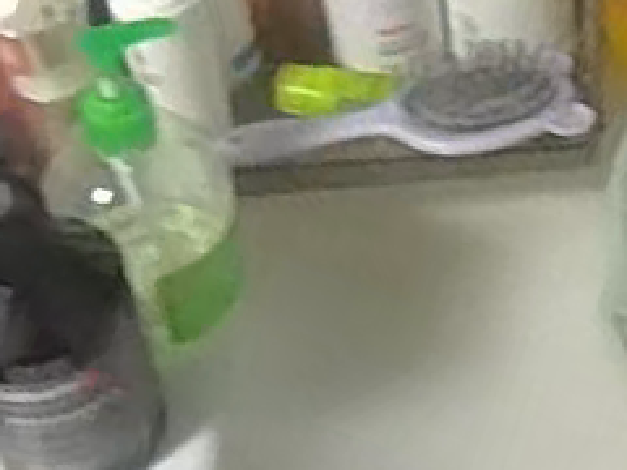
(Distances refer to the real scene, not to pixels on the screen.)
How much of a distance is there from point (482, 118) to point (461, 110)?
1.2cm

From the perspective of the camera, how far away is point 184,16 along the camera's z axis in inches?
27.35

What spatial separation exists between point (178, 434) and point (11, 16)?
0.21m

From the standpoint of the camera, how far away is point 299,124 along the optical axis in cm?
72.2

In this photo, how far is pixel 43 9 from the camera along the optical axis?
0.72 m

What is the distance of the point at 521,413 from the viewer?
764 mm

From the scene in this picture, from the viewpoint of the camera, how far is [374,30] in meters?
0.73

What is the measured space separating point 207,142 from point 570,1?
196mm

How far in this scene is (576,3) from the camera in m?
0.73

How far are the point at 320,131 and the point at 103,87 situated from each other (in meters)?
0.14

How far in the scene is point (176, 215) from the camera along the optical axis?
0.70 metres

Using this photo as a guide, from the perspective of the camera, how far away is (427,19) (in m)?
0.74

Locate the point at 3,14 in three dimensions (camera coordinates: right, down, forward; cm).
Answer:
(-14.6, -10.5, 70.9)

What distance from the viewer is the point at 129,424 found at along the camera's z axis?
0.65 metres

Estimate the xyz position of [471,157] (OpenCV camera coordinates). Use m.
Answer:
(0.078, -0.038, 0.719)

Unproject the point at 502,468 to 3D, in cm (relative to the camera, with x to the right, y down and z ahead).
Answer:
(9.4, 11.5, 72.3)
